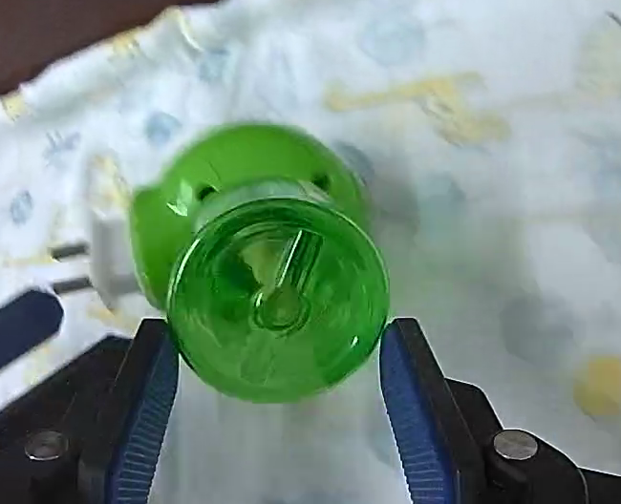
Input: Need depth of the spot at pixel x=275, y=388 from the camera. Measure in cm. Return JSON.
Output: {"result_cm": 11.5}
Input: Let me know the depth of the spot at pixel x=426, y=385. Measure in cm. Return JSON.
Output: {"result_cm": 9.4}
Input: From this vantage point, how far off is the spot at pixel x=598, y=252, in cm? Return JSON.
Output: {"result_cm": 14.7}
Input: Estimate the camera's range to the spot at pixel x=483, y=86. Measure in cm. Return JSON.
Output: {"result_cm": 17.9}
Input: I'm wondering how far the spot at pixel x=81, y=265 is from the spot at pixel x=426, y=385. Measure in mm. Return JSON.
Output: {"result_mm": 187}
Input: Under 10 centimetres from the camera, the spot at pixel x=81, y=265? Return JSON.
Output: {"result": false}
